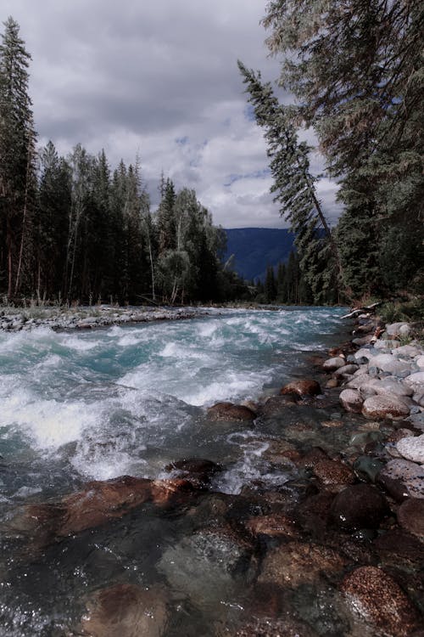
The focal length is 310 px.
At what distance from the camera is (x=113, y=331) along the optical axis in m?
13.8

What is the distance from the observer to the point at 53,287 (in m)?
30.2

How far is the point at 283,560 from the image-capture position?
85.8 inches

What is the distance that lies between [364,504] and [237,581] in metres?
1.32

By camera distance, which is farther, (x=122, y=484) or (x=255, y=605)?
(x=122, y=484)

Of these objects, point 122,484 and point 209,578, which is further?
point 122,484

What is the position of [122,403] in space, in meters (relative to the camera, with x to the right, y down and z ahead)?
(-1.53, 1.46, 5.33)

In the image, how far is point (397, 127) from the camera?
10.8 m

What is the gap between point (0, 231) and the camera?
2336cm

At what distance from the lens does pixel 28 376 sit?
6.71 meters

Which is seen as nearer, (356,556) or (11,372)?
(356,556)

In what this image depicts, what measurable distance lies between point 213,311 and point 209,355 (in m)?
17.0

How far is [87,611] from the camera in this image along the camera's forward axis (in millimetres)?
1822

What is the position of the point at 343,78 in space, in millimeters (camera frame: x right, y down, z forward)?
(2996, -5443, 7086)

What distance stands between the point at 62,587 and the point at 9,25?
102ft

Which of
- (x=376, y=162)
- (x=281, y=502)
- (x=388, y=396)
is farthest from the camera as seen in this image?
(x=376, y=162)

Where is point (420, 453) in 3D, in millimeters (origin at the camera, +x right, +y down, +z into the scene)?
(2274, 1477, 3406)

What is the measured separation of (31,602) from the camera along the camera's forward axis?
189 cm

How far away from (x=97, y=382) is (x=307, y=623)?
583cm

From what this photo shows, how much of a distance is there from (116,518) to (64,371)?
551 cm

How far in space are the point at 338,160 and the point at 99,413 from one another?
31.1ft

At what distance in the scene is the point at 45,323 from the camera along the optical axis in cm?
1491

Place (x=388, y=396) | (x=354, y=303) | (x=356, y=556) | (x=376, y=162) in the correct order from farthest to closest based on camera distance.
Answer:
(x=354, y=303)
(x=376, y=162)
(x=388, y=396)
(x=356, y=556)
